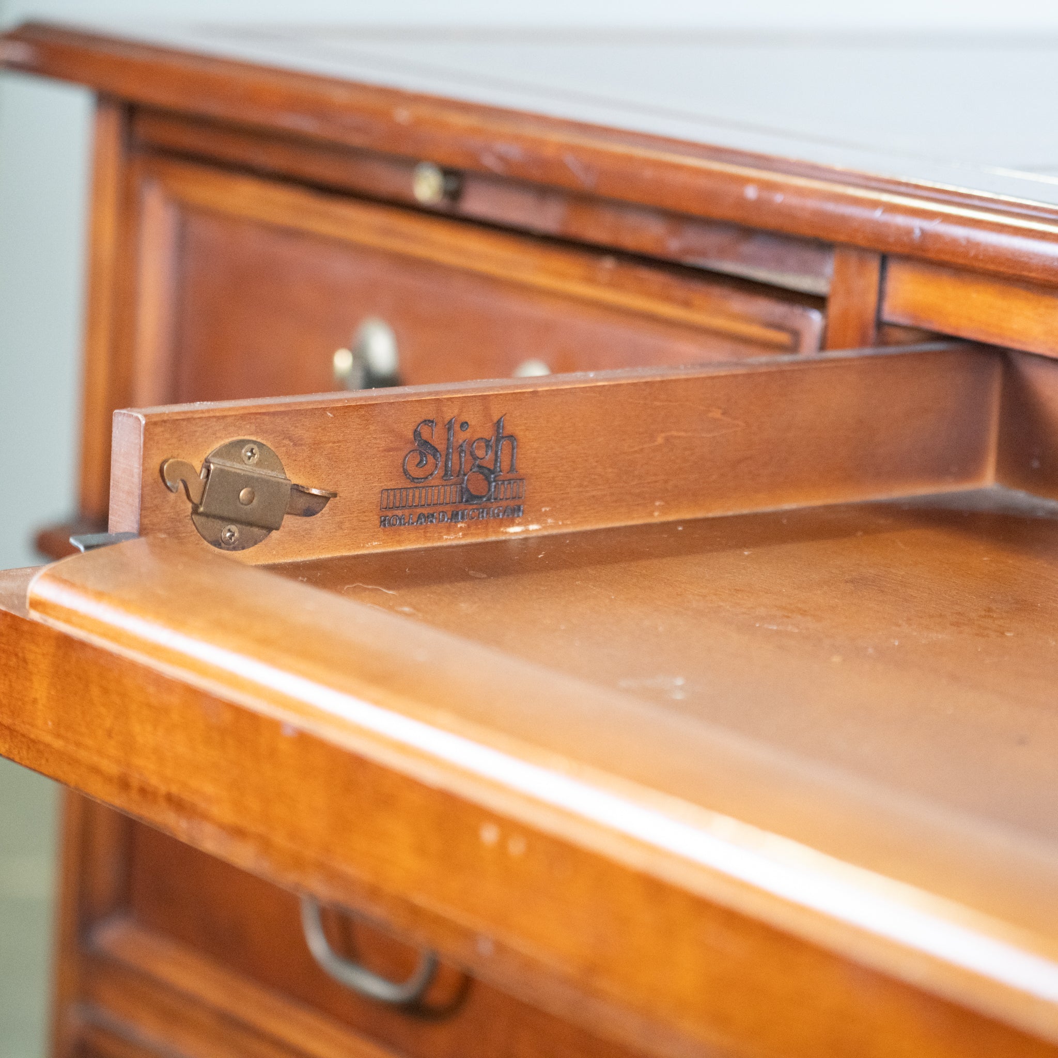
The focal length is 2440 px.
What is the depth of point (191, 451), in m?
0.788
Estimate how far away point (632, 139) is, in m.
1.078
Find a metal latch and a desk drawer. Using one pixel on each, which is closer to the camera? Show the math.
Metal latch: pixel (241, 494), depth ≈ 79.6 cm
Desk drawer: pixel (418, 280), depth ≈ 124.7 cm
Compare the depths: 79.6 < 124.7
Closer: metal latch
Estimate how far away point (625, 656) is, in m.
0.747
